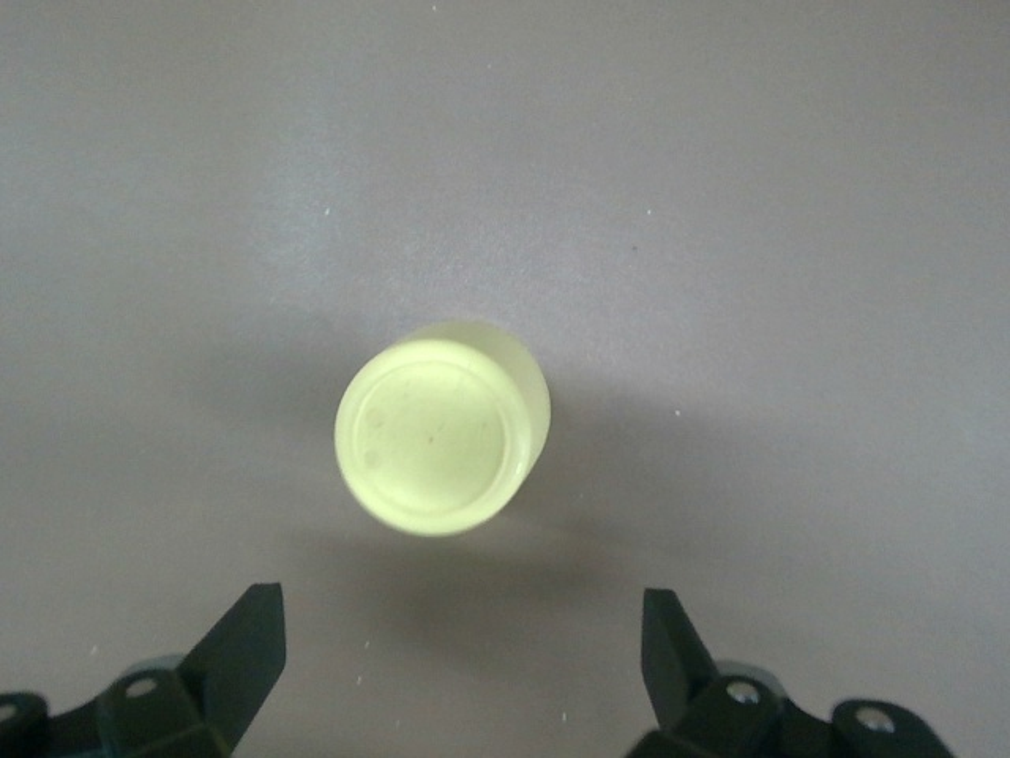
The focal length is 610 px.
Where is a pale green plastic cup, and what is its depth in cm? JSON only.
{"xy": [444, 417], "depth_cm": 16.6}
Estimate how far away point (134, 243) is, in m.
0.248
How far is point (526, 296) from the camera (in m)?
0.247
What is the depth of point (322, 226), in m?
0.247
